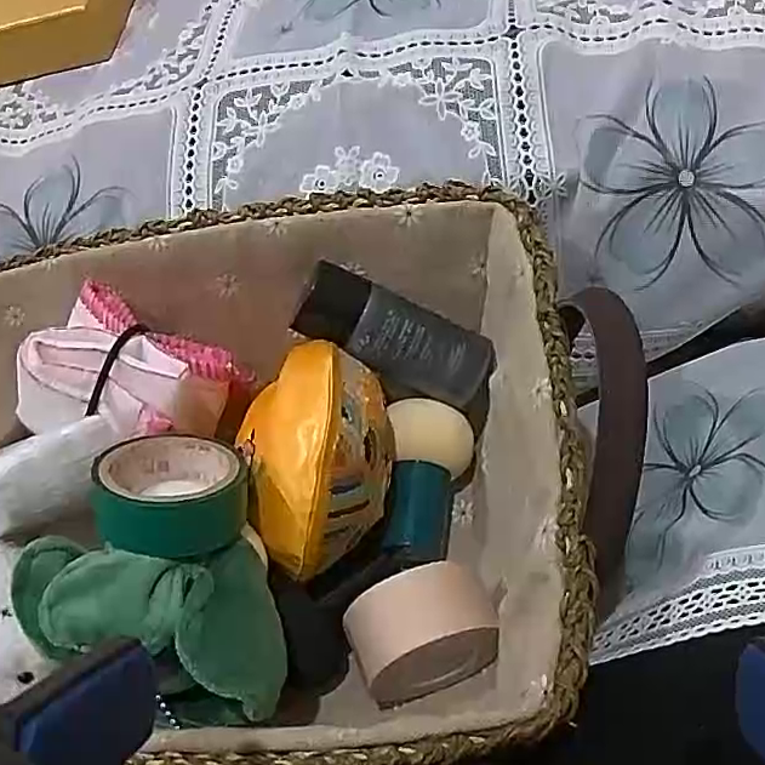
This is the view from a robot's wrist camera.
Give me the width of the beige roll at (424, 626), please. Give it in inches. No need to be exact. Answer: Just about 2 inches.
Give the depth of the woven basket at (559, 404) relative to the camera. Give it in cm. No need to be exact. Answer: 26 centimeters.
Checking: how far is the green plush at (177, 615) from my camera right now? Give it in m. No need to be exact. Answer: Its depth is about 0.24 meters.
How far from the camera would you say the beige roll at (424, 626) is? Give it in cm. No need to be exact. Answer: Its depth is about 27 centimeters.
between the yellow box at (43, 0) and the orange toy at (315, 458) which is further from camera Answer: The yellow box, by depth.
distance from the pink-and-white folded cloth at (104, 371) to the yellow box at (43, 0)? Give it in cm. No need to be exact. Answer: It's about 20 centimeters.
